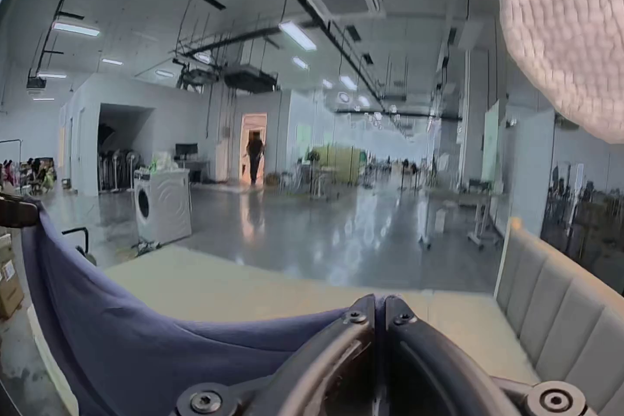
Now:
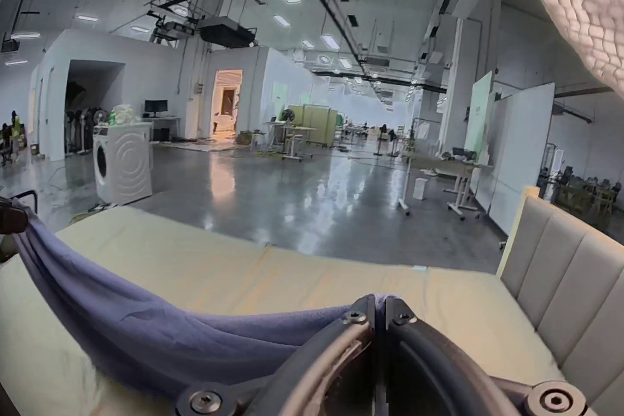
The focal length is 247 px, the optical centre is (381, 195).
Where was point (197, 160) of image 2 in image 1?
[228, 201]
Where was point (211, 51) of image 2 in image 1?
[236, 96]
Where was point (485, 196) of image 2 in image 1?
[503, 224]
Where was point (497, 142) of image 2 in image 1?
[511, 169]
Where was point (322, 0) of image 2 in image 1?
[336, 44]
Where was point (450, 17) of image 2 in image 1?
[457, 49]
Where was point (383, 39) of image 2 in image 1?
[398, 74]
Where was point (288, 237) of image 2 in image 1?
[318, 272]
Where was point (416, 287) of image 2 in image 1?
[420, 306]
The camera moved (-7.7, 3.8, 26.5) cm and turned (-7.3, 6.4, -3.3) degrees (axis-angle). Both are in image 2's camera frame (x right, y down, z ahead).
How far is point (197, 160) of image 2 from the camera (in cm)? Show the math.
Match in image 1: (228, 201)
Lens distortion: too large to triangulate
Depth by eye ≈ 412.0 cm
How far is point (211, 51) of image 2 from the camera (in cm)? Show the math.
Match in image 1: (236, 96)
Lens distortion: too large to triangulate
Depth by eye ≈ 559.4 cm
